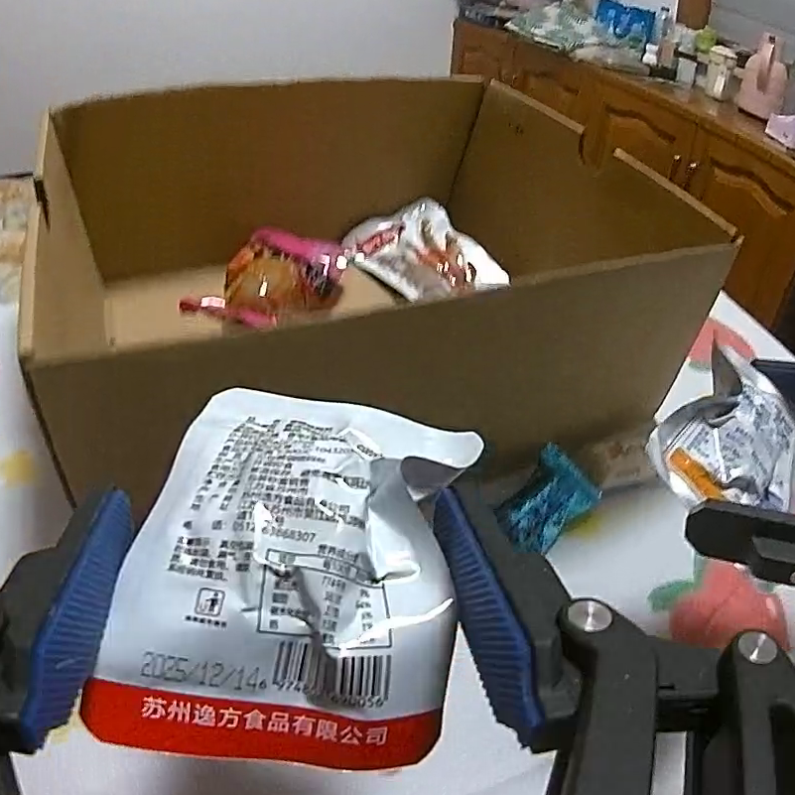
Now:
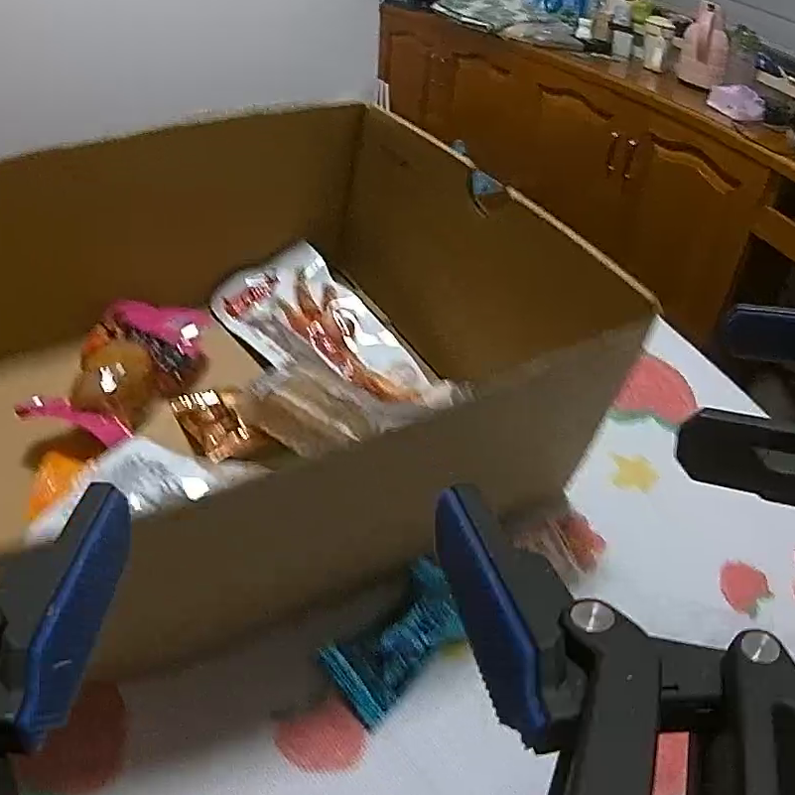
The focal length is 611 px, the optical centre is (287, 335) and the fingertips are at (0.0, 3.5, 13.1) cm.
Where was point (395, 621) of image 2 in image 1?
[529, 498]
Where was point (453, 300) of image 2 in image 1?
[558, 249]
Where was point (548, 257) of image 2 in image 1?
[645, 207]
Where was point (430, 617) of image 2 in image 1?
[560, 497]
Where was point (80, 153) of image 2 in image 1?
[243, 92]
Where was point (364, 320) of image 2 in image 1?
[482, 265]
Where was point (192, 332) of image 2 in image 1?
[332, 261]
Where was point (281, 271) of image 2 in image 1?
[407, 219]
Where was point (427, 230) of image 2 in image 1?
[536, 190]
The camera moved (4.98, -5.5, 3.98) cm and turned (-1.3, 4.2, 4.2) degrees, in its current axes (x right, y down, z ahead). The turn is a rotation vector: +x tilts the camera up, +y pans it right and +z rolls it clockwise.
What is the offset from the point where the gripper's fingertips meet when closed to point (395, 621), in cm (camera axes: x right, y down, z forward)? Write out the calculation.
In image 1: (529, 498)
Lens distortion: too large to triangulate
Estimated depth ~ 22.1 cm
Right of the camera ~ 4.3 cm
Down from the camera ~ 11.4 cm
Offset = (right, down, depth) - fingertips = (4.3, 11.4, 22.1) - (0.0, 3.5, 13.1) = (4.3, 7.9, 9.0) cm
If I closed now, would that point be between the fingertips? no
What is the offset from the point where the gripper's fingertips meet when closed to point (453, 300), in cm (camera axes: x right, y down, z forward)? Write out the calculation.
In image 1: (558, 249)
Lens distortion: too large to triangulate
Estimated depth ~ 32.0 cm
Right of the camera ~ 8.9 cm
Down from the camera ~ -1.9 cm
Offset = (right, down, depth) - fingertips = (8.9, -1.9, 32.0) - (0.0, 3.5, 13.1) = (8.9, -5.4, 18.9) cm
If I closed now, would that point be between the fingertips? no
